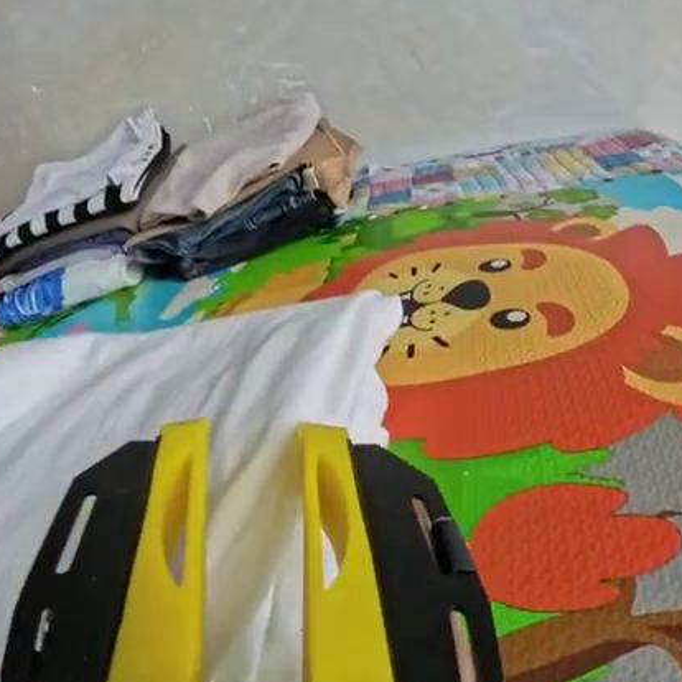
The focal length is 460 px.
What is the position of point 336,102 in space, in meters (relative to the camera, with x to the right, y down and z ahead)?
(0.008, -0.571, 1.068)

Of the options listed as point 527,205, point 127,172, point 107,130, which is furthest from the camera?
point 107,130

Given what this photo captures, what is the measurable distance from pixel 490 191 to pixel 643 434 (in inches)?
25.57

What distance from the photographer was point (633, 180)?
27.89 inches

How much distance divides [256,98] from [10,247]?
673 millimetres

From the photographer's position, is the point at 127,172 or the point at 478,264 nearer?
the point at 478,264

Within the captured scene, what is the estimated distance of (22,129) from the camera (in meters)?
1.088

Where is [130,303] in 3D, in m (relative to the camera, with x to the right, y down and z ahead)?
(-0.392, -0.080, 0.826)

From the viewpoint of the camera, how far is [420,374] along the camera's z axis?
0.392 meters

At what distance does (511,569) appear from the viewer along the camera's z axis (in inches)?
8.93

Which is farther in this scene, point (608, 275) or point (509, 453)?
point (608, 275)

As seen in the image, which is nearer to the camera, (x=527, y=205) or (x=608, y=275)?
(x=608, y=275)

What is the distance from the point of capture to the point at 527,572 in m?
0.223

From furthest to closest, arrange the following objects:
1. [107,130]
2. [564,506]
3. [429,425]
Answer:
[107,130] → [429,425] → [564,506]

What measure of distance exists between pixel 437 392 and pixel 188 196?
0.618 metres

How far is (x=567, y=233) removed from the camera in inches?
22.71

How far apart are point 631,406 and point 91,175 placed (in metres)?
1.078

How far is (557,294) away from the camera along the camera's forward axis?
447 mm

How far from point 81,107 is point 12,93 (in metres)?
0.236

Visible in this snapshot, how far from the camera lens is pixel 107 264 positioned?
89.0cm

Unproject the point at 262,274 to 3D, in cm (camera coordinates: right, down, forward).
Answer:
(-12.2, -10.8, 73.9)

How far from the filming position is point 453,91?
103.3 centimetres

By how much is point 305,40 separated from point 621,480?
1.093 metres
